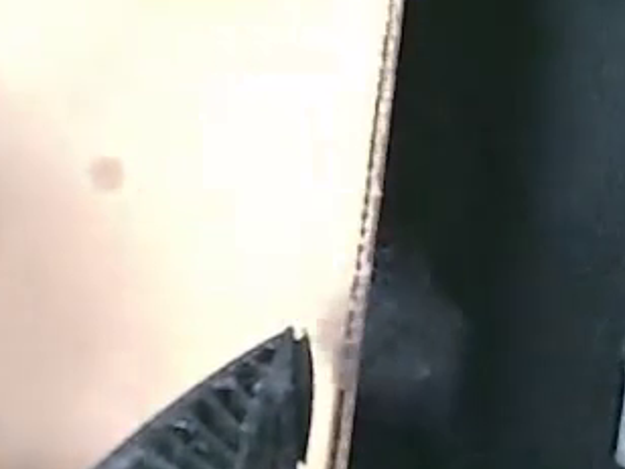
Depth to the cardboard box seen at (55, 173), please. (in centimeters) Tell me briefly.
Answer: 18.0 cm, roughly.
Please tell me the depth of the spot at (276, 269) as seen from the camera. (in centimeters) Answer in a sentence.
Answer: The camera is 17.3 cm from the spot at (276, 269).
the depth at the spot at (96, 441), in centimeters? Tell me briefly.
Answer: Roughly 17.3 cm.
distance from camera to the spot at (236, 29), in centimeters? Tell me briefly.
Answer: About 18.0 cm from the camera.
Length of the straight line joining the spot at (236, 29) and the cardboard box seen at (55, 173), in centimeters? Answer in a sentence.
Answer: That's roughly 4.4 cm.
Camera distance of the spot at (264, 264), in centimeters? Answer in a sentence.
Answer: The spot at (264, 264) sits about 17.3 cm away.
